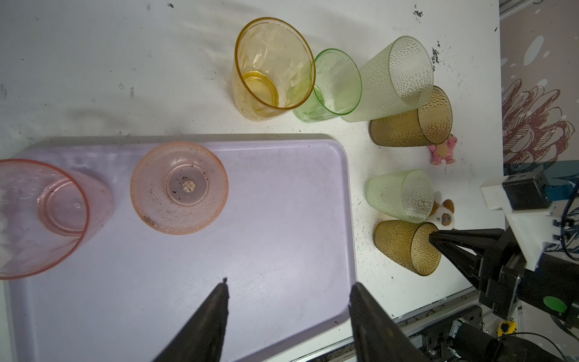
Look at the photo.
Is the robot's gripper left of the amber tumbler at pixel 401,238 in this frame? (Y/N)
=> Y
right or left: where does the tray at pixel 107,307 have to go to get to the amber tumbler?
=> right
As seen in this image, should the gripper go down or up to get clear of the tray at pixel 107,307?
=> up
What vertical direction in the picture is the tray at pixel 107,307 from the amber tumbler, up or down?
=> down
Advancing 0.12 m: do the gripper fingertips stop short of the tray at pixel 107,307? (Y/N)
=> N
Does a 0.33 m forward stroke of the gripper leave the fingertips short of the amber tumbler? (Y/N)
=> N
